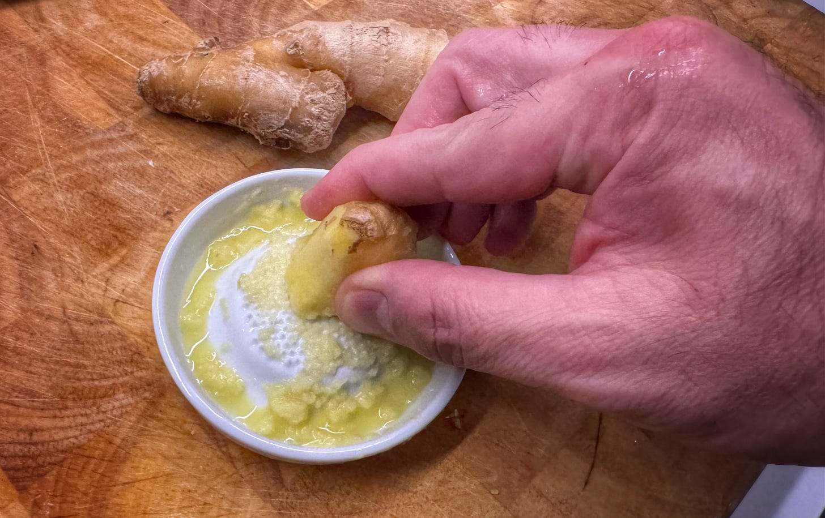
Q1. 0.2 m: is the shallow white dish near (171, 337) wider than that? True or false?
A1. false

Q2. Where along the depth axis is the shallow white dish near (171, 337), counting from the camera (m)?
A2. roughly 0.232 m

